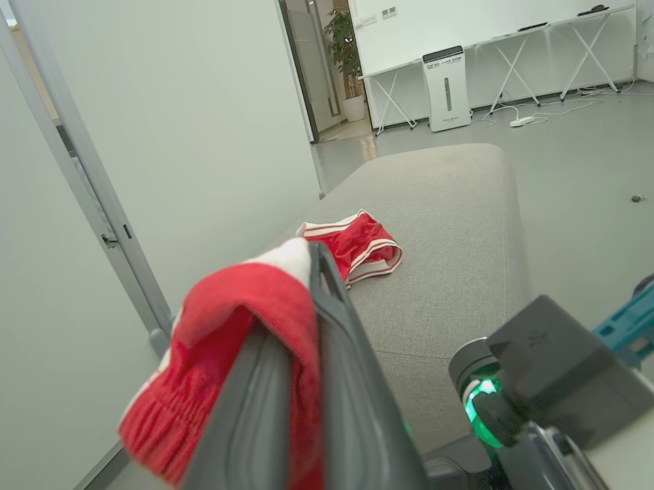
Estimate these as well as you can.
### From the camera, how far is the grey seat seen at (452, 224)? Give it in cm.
65.8

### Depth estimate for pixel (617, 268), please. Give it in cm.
96.1

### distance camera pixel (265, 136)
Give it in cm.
120.1

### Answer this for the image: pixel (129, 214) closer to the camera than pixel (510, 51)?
yep

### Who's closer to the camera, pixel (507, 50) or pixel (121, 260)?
pixel (121, 260)

